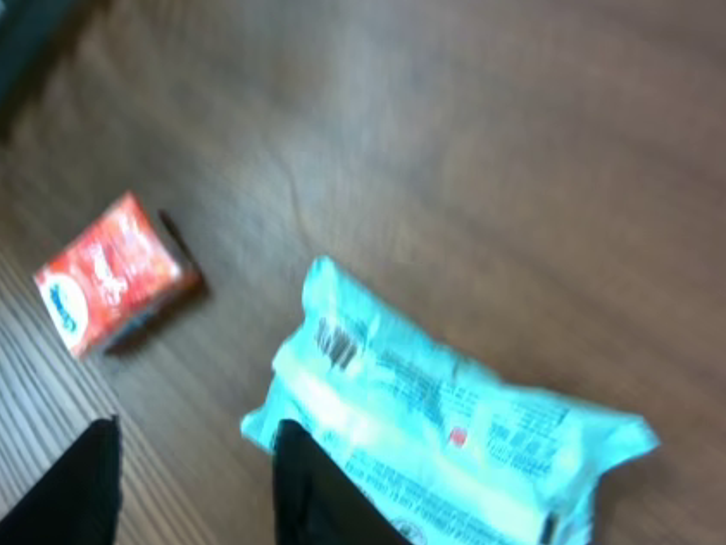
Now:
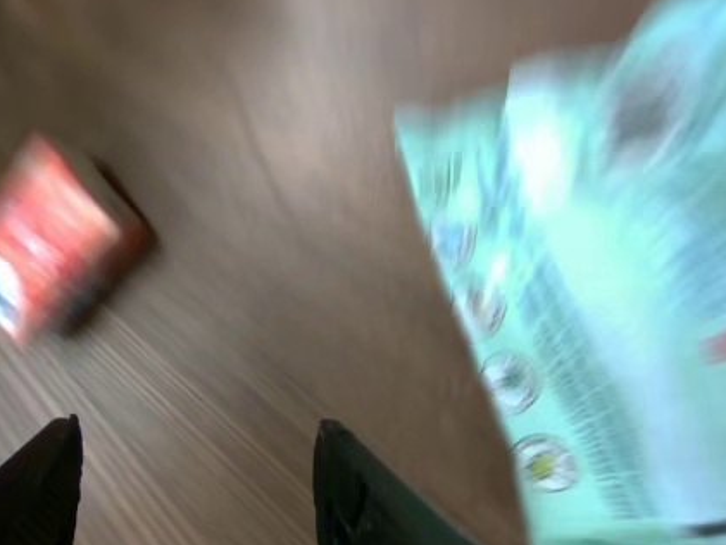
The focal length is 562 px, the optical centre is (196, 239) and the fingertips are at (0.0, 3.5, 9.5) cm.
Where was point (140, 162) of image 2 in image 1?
[199, 221]
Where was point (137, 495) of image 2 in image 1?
[161, 497]
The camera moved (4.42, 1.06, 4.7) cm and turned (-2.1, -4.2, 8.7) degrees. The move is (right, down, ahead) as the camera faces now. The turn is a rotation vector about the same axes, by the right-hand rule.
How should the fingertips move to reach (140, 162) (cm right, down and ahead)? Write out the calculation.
Same point in image 1: (199, 221)
Lens distortion: small
With the camera's turn undone = (199, 221) rotated by (2.1, 4.2, -8.7) degrees = (236, 197)
Shift in x = 236 - 140 = 96 px
Pixels from centre = 236 - 196 = 40 px
Depth = (focal length * move right - pixels from centre * move ahead) / shift = (562 * 4.42 - 40 * 4.7) / 96 = (2484.04 - 188) / 96 = 2296.04 / 96 = 23.9 cm
Right of the camera = (x - centre x) * depth / focal length = (140 - 196) * 23.9 / 562 = -2.4 cm
Down from the camera = (y - centre y) * depth / focal length = (162 - 239) * 23.9 / 562 = -3.3 cm
Offset = (right, down, depth) - fingertips = (-2.4, -3.3, 23.9) - (0.0, 3.5, 9.5) = (-2.4, -6.8, 14.4) cm
If I closed now, would that point be between the fingertips? no
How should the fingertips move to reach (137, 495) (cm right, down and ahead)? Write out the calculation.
Same point in image 1: (161, 497)
Lens distortion: small
With the camera's turn undone = (161, 497) rotated by (2.1, 4.2, -8.7) degrees = (240, 472)
Shift in x = 240 - 137 = 103 px
Pixels from centre = 240 - 196 = 44 px
Depth = (focal length * move right - pixels from centre * move ahead) / shift = (562 * 4.42 - 44 * 4.7) / 103 = (2484.04 - 206.8) / 103 = 2277.24 / 103 = 22.1 cm
Right of the camera = (x - centre x) * depth / focal length = (137 - 196) * 22.1 / 562 = -2.3 cm
Down from the camera = (y - centre y) * depth / focal length = (495 - 239) * 22.1 / 562 = 10.1 cm
Offset = (right, down, depth) - fingertips = (-2.3, 10.1, 22.1) - (0.0, 3.5, 9.5) = (-2.3, 6.6, 12.6) cm
If I closed now, would that point be between the fingertips? no
